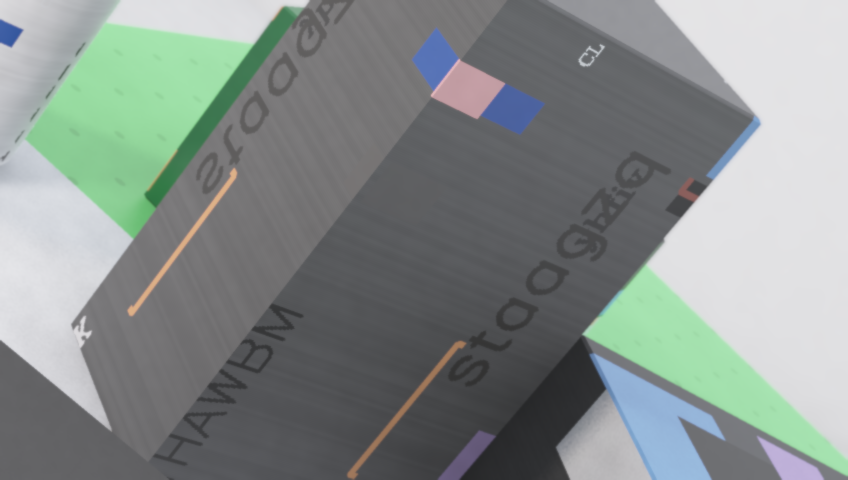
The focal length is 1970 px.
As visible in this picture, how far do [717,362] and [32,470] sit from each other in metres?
0.504

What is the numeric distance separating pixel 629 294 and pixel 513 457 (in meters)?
0.357

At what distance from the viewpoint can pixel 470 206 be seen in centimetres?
46.5

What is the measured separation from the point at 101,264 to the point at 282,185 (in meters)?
0.110

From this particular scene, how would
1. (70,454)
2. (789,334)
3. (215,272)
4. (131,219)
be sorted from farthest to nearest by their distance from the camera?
1. (789,334)
2. (131,219)
3. (215,272)
4. (70,454)

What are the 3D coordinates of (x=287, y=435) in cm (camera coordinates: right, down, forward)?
(-3.4, 4.9, 48.9)

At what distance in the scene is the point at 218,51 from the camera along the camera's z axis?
2.539 ft

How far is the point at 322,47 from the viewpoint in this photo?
47.6 cm

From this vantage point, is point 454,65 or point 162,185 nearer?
point 454,65

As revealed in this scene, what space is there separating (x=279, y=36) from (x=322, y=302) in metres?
0.152

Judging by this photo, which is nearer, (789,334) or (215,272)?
(215,272)

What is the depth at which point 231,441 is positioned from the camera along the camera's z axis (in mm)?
483

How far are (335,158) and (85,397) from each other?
96mm

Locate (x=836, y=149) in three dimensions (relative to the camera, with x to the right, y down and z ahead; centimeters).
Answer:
(78.9, -17.3, 375.8)

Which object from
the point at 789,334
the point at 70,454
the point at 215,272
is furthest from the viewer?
the point at 789,334

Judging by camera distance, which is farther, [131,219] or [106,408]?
[131,219]

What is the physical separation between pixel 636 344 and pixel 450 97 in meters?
0.390

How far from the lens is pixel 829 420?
3.932 meters

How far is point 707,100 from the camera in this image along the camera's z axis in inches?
18.62

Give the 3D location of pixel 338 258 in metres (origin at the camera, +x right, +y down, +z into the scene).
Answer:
(-0.020, 0.004, 0.459)

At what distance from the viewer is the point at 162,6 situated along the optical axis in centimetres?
346.3

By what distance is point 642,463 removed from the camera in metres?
0.471

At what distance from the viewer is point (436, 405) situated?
50.3 centimetres
